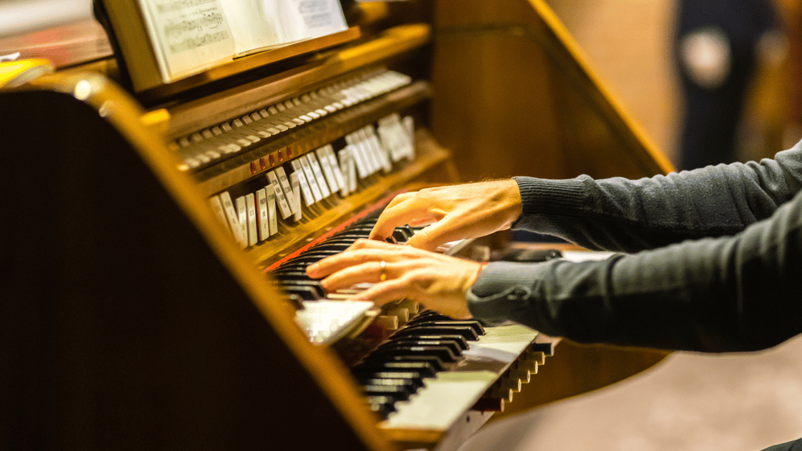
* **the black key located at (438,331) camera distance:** 42 inches
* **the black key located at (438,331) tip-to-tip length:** 3 inches
